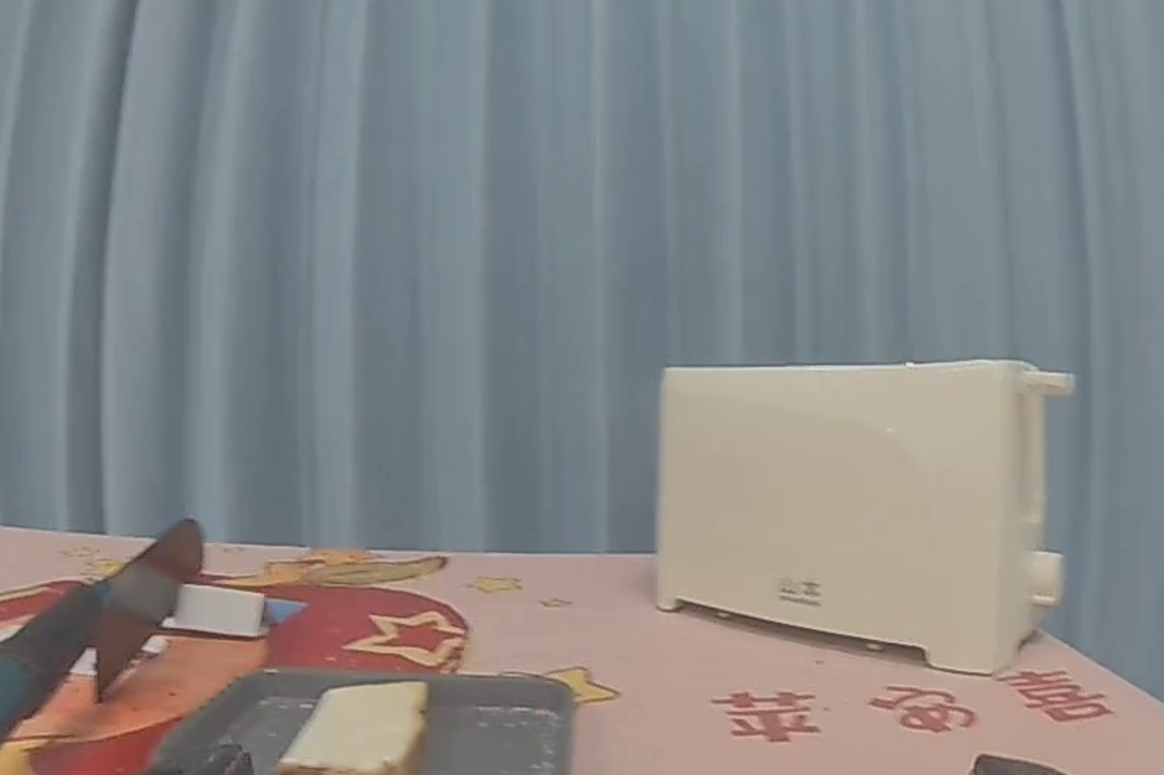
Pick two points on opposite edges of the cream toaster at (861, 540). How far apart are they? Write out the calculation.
True size ≈ 15.0 cm
Edge pixels: (858, 637), (867, 365)
Size in pixels = √((867 − 858)² + (637 − 365)²) = 272 px
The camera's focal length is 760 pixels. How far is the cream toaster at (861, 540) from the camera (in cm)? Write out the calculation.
Distance from the camera = focal length × true size / size in pixels = 760 × 15.0 / 272 = 41.9 cm
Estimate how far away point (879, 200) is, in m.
1.137
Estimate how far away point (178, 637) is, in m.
0.407
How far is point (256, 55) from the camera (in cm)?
113.5
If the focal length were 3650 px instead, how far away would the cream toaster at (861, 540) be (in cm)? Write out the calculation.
Distance from the camera = focal length × true size / size in pixels = 3650 × 15.0 / 272 = 201.3 cm
